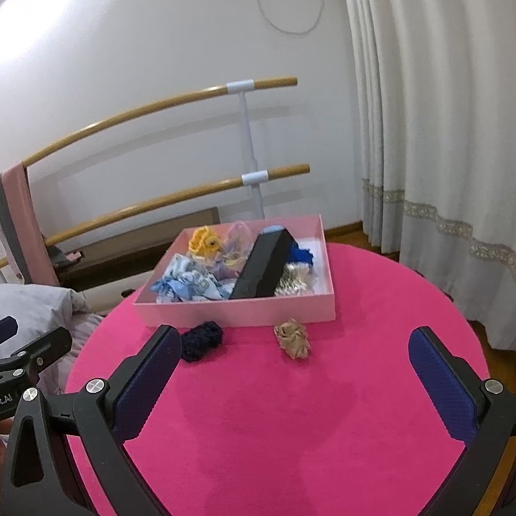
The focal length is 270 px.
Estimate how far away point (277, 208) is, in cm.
182.6
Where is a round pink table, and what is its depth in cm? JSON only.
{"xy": [297, 430], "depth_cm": 22.4}
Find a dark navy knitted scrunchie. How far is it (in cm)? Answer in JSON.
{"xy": [202, 340], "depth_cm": 31.4}
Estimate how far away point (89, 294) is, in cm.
126.4
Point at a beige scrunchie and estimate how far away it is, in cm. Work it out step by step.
Pixel: (293, 339)
Opposite edges: (286, 321), (301, 360)
Size in the image = sqrt((301 - 286)^2 + (360 - 321)^2) = 42 px
Real size ≈ 4.8 cm
Distance = focal length * real size / size in the image = 270 * 4.8 / 42 = 30.9 cm
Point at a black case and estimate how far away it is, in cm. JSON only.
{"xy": [262, 269], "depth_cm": 37.4}
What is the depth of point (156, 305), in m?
0.34
